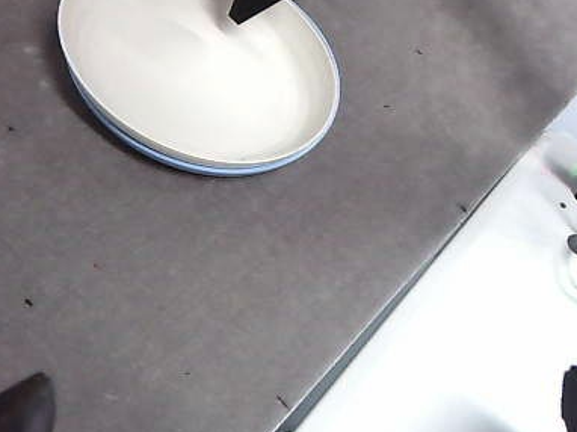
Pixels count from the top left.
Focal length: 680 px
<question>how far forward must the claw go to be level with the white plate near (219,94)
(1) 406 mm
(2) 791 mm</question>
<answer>(1)</answer>
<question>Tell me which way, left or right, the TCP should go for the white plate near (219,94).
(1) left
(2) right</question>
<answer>(1)</answer>
